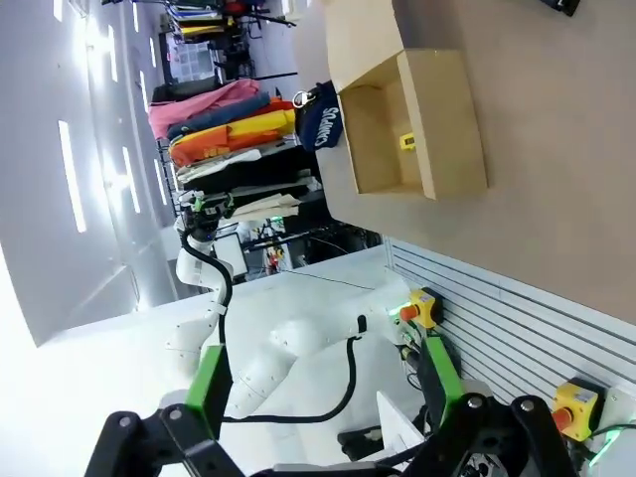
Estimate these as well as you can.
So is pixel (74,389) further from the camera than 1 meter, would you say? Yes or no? Yes
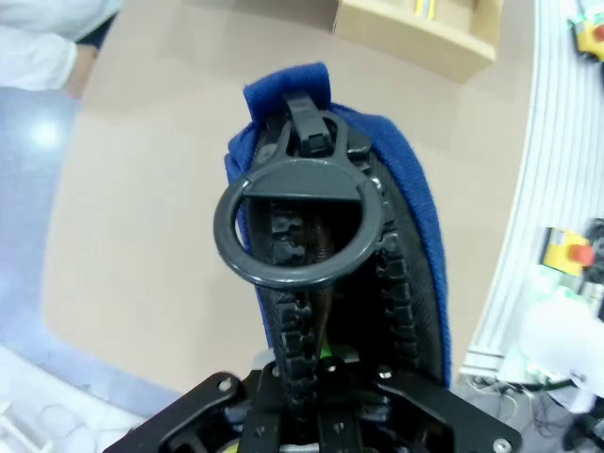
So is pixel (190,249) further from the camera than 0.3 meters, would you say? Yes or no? Yes
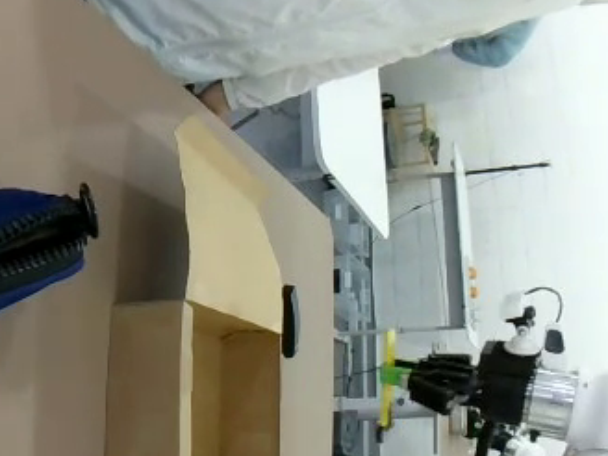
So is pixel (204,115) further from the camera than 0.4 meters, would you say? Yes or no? Yes
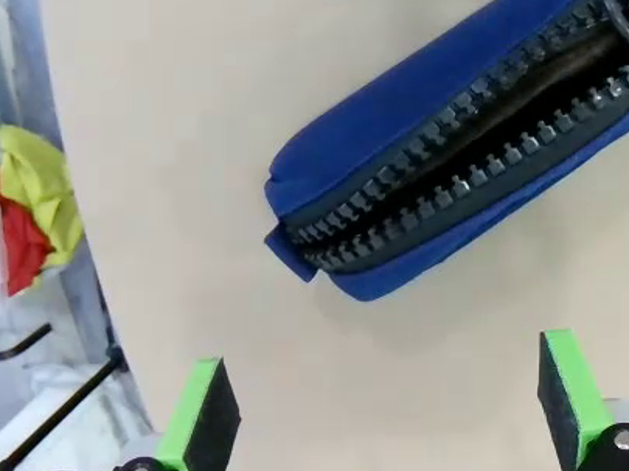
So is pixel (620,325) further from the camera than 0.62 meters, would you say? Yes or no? No
